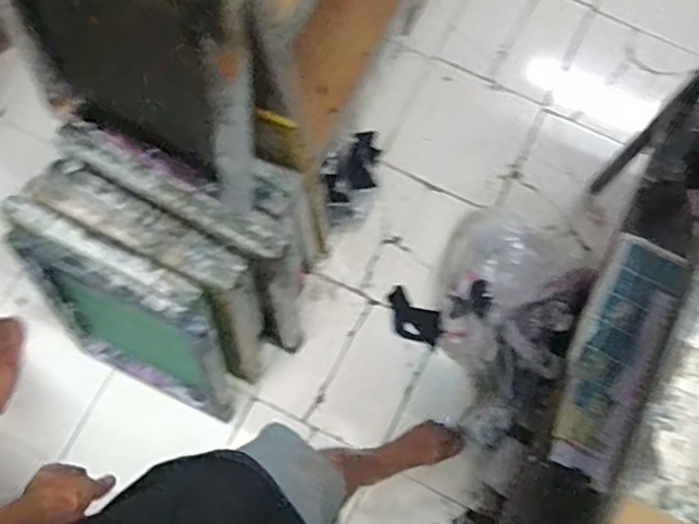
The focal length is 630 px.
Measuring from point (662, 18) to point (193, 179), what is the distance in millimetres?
1197

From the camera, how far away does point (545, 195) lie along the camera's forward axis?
1.400m

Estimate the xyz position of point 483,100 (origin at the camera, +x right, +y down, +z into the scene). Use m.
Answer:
(0.314, -0.381, 1.454)

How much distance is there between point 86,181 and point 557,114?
1004mm

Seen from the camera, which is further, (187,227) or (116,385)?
(116,385)

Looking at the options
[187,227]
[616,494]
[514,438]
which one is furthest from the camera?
[514,438]

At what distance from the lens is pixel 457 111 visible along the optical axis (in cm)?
145.7

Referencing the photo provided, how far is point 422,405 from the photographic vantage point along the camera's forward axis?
4.344ft

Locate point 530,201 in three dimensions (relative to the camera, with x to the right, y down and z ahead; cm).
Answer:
(40.8, -13.6, 138.7)

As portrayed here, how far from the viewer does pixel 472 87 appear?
145.9cm

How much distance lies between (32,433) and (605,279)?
3.906ft

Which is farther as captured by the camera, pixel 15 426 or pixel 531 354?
pixel 15 426

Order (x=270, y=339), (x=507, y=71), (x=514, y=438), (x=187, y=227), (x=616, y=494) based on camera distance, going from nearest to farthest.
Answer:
(x=616, y=494), (x=187, y=227), (x=514, y=438), (x=270, y=339), (x=507, y=71)

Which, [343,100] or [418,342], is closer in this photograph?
[343,100]

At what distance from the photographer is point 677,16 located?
1.464 meters

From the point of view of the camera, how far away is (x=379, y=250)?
1.415m

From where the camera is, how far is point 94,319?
133.7 centimetres

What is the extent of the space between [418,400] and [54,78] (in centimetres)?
89.0

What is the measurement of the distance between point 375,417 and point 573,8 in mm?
1064

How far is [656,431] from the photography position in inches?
21.56

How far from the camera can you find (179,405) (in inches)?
53.63

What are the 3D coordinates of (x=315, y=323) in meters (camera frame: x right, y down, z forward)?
(-0.073, 0.135, 1.389)

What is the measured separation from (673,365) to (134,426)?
1.131 m
